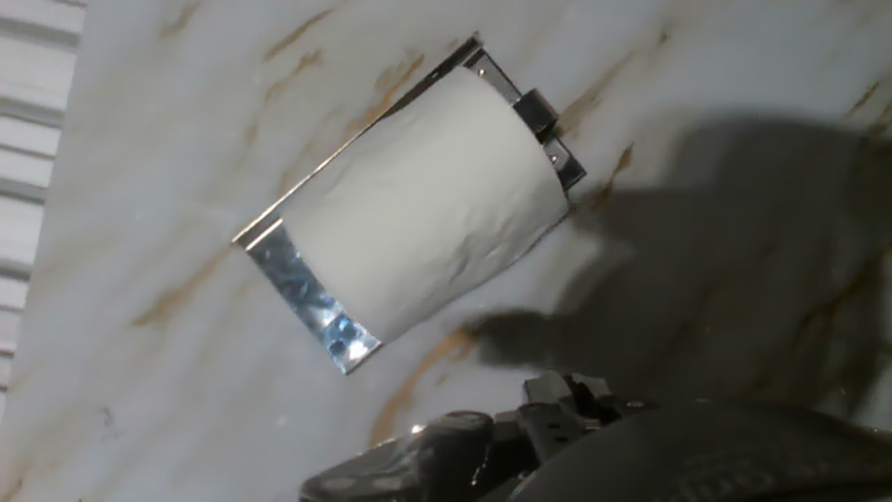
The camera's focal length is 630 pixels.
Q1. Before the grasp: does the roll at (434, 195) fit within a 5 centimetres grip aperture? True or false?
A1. false

